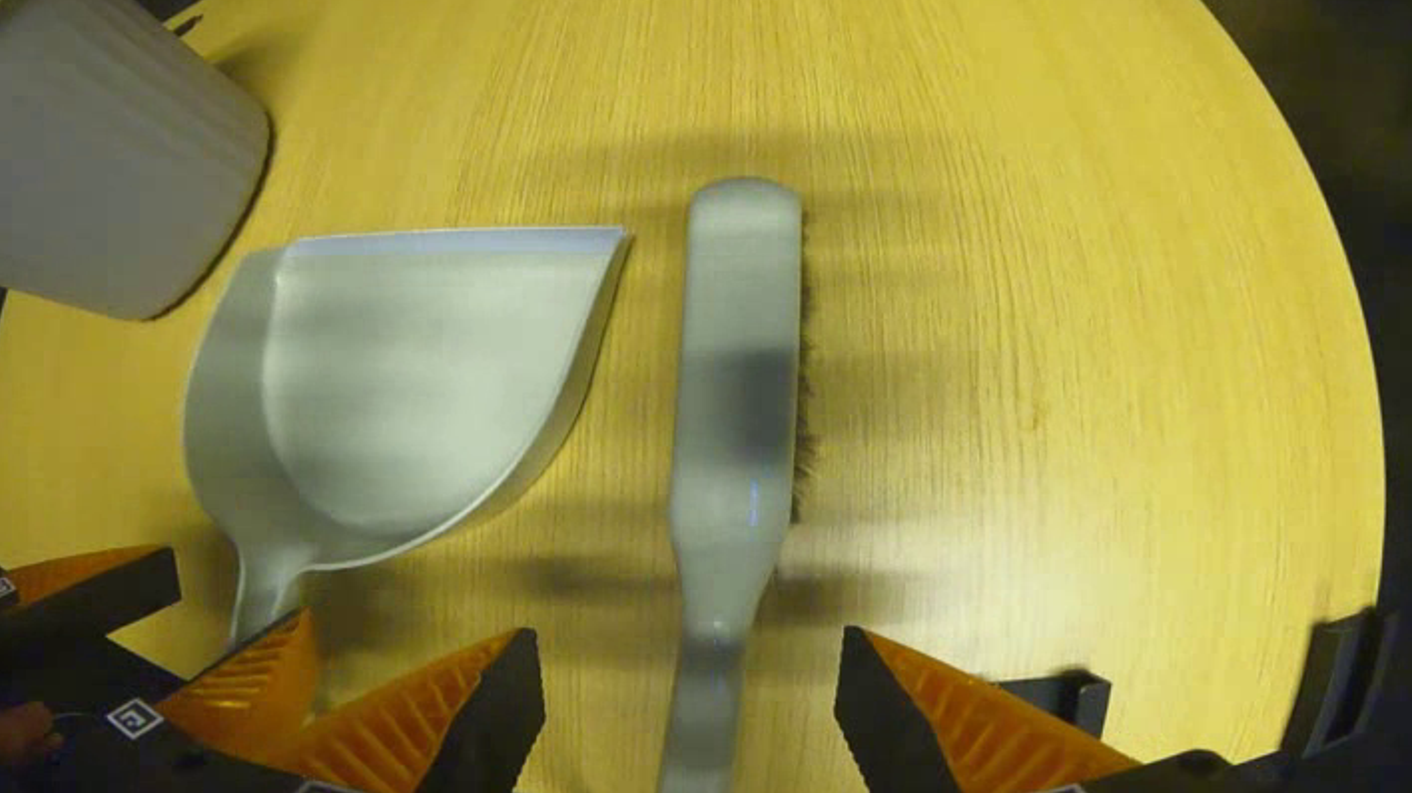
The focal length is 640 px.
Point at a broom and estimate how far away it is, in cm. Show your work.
Pixel: (732, 419)
Opposite edges: (674, 551), (777, 559)
Span in pixels = sqrt((777 - 674)**2 + (559 - 551)**2) = 103 px
True span ~ 3.1 cm
Depth = focal length * true span / span in pixels = 640 * 3.1 / 103 = 19.3 cm
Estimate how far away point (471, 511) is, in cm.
21.1
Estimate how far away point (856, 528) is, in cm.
22.5
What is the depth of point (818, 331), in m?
0.24
